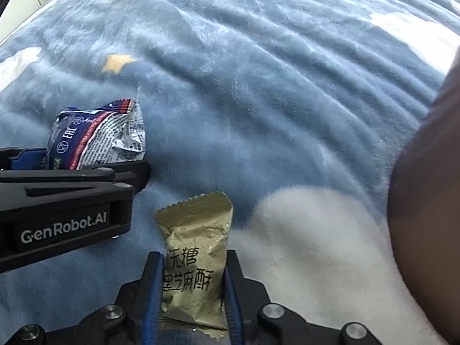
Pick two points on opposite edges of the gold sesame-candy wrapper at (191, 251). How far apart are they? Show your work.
Real size ≈ 5.4 cm
Edges: (188, 324), (194, 196)
Size in the image = √((194 - 188)² + (324 - 196)²) = 128 px
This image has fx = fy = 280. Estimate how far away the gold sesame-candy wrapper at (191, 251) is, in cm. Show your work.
Distance = focal length · real size / size in the image = 280 · 5.4 / 128 = 11.8 cm
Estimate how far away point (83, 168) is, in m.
0.133
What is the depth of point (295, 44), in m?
0.186
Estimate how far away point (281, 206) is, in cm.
12.4
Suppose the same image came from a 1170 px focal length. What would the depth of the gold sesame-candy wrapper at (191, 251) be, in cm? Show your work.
Distance = focal length · real size / size in the image = 1170 · 5.4 / 128 = 49.4 cm
